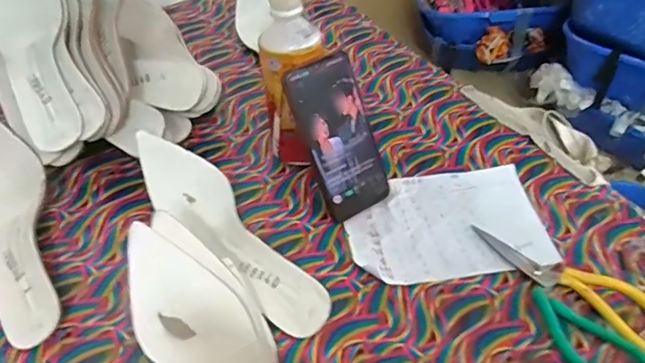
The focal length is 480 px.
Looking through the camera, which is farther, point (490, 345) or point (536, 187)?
point (536, 187)

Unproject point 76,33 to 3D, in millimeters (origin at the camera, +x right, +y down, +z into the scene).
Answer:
(-274, -165, 541)

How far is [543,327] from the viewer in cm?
44.4

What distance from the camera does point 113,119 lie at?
498mm

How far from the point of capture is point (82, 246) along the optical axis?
19.38 inches

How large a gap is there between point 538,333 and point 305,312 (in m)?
0.212

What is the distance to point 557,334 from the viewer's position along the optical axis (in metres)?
0.436

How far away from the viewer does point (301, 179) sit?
55.5 centimetres

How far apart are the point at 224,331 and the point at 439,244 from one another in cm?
23.7

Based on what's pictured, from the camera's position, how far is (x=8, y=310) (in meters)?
0.433

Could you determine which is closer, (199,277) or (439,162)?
(199,277)

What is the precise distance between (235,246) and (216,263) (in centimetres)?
6.7

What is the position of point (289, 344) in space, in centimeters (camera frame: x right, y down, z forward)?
(-2.9, 14.3, 42.5)

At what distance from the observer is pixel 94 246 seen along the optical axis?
49.1 cm

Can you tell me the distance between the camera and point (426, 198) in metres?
0.536

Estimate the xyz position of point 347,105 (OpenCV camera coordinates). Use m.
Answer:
(0.025, -0.077, 0.494)

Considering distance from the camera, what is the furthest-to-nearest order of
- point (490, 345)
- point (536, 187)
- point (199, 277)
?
point (536, 187)
point (490, 345)
point (199, 277)

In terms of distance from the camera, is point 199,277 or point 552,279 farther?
point 552,279

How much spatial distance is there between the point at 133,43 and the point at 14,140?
0.184 m

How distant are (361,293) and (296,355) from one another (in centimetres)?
8.4

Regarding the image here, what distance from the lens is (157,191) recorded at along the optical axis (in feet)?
1.614

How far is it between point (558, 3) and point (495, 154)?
1228 millimetres

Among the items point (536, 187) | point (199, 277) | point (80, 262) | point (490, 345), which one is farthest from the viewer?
point (536, 187)
